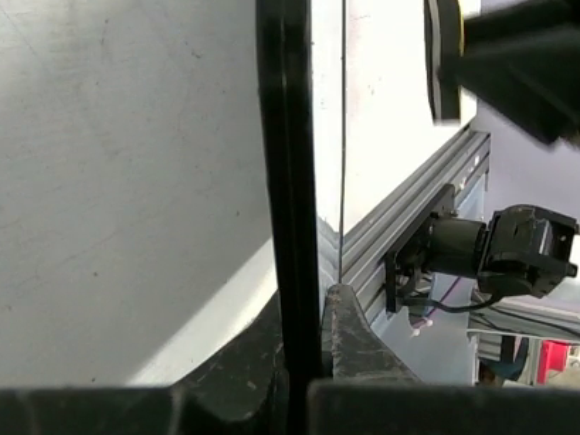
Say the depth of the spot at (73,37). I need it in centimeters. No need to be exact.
21 cm.
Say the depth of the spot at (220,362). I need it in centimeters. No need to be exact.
9 cm.
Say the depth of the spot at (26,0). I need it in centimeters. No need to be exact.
19 cm.
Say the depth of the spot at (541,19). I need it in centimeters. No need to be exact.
31 cm.
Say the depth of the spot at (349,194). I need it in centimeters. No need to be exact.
43 cm.
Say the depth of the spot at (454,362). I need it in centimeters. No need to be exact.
85 cm.
